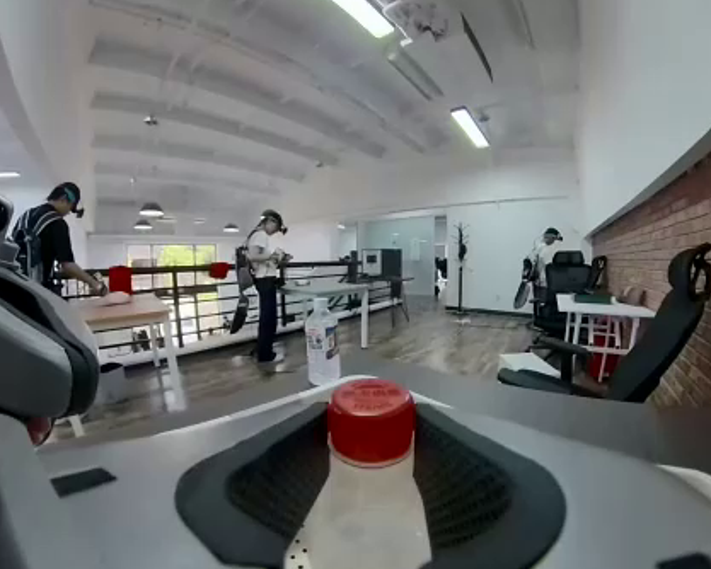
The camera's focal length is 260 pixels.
Question: Based on this photo, what's the distance between the spot at pixel (554,431) and the spot at pixel (331,67)? Use meters. A rough figure will do.
Answer: 3.9 m

Question: Please compute the straight-line distance between the spot at pixel (532,138) and the red cap @ (374,425). Use meters. A rough figure will do.
Answer: 5.3 m

Question: Roughly how far is the spot at pixel (476,149) from the spot at pixel (439,242) in the actual scene? Use meters. A rough figure will do.
Answer: 2.1 m

Question: What distance is the spot at pixel (532,138) from the camera at? Use meters. A rough figure will do.
Answer: 3.5 m

Question: How far from the camera would you say the spot at pixel (554,431) is? Use meters. A rough figure will do.
Answer: 0.3 m

